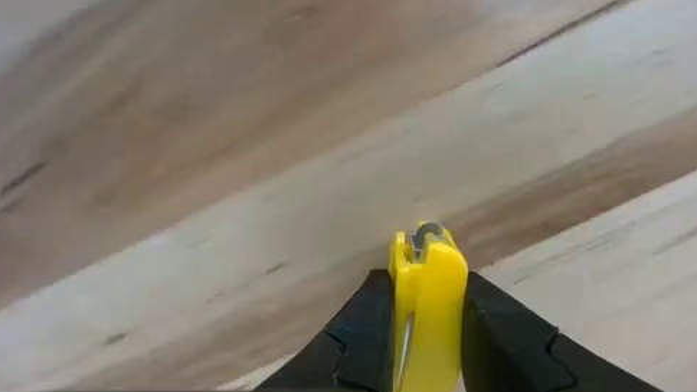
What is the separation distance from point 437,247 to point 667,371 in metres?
0.100

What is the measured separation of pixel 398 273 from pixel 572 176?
5.0 cm

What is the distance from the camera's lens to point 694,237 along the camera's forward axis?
0.115 m

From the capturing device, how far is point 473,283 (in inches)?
3.66

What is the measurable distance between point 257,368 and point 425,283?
57 millimetres

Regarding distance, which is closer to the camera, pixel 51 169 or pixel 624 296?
pixel 51 169

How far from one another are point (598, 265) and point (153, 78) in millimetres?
113

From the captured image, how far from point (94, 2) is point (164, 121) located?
0.024 meters

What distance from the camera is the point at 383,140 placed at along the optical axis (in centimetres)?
10.1

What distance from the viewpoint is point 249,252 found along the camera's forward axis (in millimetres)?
109

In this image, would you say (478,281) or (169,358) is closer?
(478,281)

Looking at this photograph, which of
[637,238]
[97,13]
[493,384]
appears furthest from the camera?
[637,238]

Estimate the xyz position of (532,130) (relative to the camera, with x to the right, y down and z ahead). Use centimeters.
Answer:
(4.1, -1.5, 10.2)

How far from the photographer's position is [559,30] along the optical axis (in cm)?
9.5

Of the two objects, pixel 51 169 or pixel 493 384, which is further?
pixel 51 169

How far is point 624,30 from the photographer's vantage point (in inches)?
3.75

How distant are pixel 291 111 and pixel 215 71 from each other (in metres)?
0.017

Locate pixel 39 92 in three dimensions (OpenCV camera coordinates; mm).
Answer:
(-60, -20, 94)

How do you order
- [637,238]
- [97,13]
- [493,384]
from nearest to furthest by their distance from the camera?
[493,384] → [97,13] → [637,238]

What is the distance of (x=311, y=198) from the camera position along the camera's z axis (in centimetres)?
10.5

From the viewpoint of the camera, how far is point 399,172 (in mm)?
104

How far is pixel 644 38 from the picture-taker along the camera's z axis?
0.315 feet

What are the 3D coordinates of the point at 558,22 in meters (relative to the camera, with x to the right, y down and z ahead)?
(0.043, -0.036, 0.094)
